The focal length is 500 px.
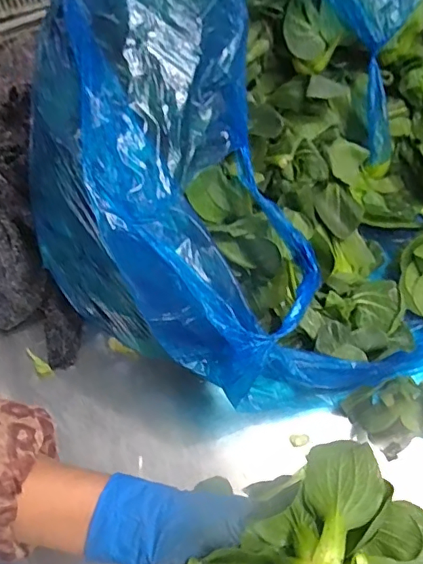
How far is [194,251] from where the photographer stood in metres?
0.415

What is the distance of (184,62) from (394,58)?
30.1 centimetres

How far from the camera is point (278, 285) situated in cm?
50.8

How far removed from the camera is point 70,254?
1.526ft

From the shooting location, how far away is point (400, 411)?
46.4 cm

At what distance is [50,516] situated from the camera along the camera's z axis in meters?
0.308

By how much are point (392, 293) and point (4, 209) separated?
1.384 ft

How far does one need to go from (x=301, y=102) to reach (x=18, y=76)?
1.187 feet

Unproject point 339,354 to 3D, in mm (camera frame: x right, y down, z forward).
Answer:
(124, 77, 480)

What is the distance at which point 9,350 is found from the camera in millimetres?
539

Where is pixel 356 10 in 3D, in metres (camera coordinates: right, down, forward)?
(0.136, -0.237, 0.540)

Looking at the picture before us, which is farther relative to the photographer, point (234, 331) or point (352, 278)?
point (352, 278)

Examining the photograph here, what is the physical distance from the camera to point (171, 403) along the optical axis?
53.3cm

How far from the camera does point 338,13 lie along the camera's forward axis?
541 mm

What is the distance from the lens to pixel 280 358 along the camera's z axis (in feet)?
1.413

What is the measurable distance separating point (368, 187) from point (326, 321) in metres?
0.222

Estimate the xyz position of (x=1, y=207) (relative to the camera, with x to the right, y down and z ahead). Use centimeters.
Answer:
(-22.6, -6.8, 57.4)

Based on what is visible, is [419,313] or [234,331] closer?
[234,331]

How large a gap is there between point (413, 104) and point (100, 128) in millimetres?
377

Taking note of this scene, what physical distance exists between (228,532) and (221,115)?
0.304 meters
